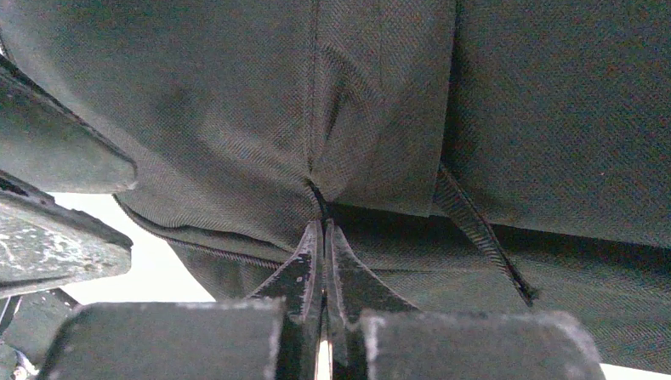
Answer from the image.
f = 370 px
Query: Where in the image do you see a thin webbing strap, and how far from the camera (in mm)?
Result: x=484, y=236, 116 mm
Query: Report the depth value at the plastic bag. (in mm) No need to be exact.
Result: not visible
